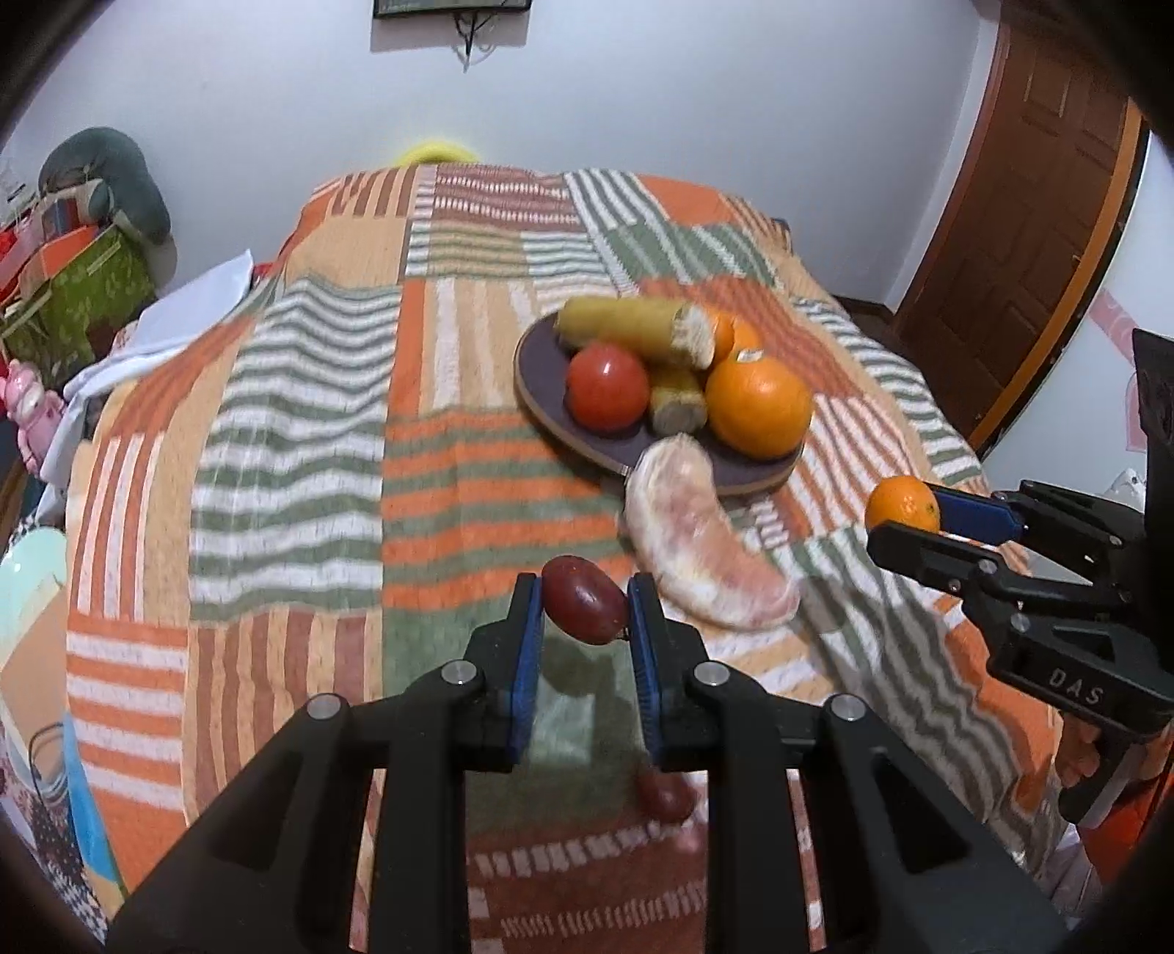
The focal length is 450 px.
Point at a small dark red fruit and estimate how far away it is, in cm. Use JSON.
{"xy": [609, 392], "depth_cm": 23.4}
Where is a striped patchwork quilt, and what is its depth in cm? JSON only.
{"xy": [299, 511], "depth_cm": 19.4}
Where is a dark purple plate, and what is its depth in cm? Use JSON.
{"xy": [540, 362], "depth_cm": 27.4}
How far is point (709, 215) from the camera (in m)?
0.506
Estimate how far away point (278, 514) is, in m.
0.191
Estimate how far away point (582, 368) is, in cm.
23.5
